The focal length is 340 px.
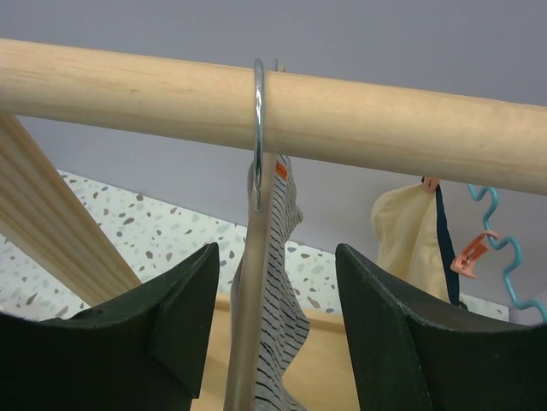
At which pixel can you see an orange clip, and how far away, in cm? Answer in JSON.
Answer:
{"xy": [469, 255], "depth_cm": 31.4}

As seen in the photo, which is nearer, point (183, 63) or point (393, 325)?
point (393, 325)

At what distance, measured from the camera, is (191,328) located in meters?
0.104

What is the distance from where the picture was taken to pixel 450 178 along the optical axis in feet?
0.368

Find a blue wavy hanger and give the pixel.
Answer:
(517, 252)

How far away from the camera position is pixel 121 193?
2.650 feet

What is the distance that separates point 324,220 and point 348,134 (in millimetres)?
537

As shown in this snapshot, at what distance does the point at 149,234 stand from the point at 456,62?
0.650 meters

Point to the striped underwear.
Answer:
(286, 325)

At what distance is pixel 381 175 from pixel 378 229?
0.260 feet

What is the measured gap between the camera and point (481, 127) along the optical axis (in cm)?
10.1

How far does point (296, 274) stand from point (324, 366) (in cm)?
18.3

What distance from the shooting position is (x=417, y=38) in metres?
0.336

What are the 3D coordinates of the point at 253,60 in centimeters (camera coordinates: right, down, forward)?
(-3.4, -18.9, 42.2)

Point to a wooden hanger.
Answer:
(249, 343)

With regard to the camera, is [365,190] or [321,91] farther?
[365,190]

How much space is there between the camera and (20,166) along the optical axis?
189mm

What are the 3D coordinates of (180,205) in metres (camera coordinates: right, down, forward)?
(-0.233, -0.011, 0.786)

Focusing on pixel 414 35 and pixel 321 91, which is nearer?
pixel 321 91

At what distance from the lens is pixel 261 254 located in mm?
156

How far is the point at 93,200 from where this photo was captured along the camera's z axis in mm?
793
